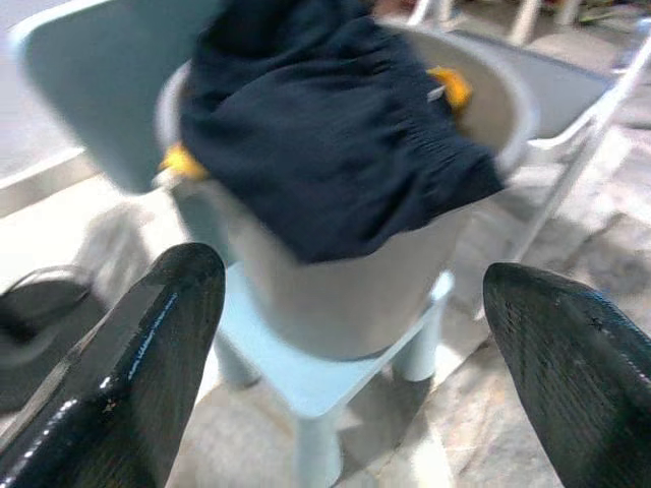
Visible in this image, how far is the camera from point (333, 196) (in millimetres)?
232

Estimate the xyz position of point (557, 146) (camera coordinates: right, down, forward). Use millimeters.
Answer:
(344, -141, 608)

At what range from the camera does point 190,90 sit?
1.159 ft

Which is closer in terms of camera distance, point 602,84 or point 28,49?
point 28,49

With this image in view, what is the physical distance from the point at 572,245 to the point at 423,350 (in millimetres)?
569

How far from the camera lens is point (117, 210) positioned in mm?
1092

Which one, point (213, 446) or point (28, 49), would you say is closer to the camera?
point (28, 49)

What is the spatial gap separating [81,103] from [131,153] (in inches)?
2.62

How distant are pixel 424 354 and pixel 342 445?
22.2 centimetres

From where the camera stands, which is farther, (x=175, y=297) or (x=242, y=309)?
(x=242, y=309)

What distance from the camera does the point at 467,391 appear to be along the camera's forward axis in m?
0.801

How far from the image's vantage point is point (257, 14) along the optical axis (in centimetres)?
31.8

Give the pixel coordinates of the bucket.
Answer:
(337, 296)

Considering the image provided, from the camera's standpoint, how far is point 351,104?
273 mm

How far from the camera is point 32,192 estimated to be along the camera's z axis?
1096 millimetres

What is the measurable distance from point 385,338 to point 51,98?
0.427 m

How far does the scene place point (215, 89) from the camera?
0.337 metres

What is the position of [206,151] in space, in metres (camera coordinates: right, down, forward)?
(-0.078, -0.059, 0.270)
